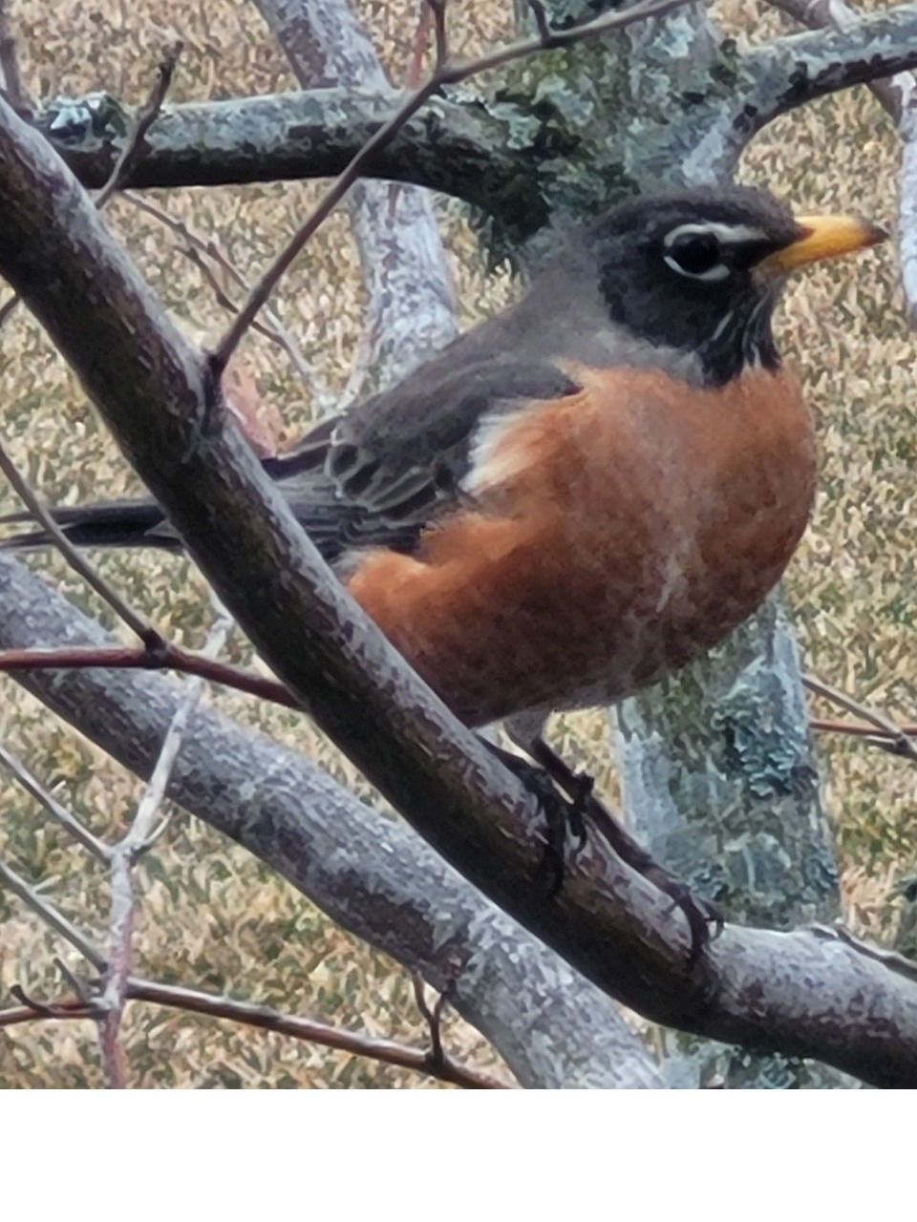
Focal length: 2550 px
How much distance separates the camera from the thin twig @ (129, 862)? 464 millimeters
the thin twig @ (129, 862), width 4 millimeters
